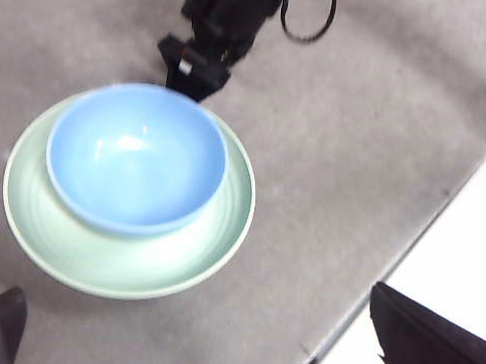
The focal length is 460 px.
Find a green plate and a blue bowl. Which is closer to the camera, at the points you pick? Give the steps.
Green plate: at (103, 265), depth ≈ 32.8 cm
Blue bowl: at (136, 154), depth ≈ 40.6 cm
Compare the depths: 32.8 < 40.6
Closer to the camera: green plate
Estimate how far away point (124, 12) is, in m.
0.519
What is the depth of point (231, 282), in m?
0.369
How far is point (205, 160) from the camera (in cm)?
38.7
